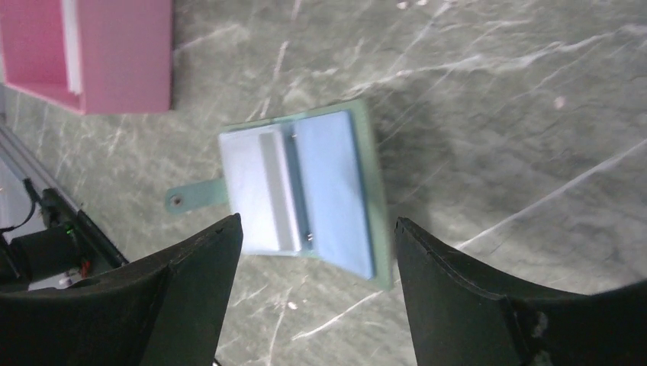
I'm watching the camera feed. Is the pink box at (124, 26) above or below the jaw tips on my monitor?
above
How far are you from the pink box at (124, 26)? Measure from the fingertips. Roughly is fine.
22 cm
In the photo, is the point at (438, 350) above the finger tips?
no
